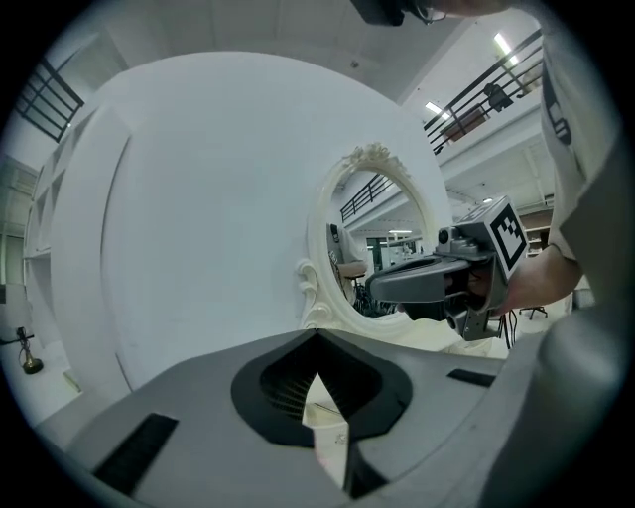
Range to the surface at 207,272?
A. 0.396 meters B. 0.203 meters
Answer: A
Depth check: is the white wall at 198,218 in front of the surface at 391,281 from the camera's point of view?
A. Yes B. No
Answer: B
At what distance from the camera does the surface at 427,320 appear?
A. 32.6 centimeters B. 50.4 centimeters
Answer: B
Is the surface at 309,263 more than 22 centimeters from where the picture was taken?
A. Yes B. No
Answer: A
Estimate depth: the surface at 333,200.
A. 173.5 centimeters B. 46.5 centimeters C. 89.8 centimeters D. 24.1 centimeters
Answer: B
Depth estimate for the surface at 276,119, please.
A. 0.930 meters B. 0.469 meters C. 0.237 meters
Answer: B
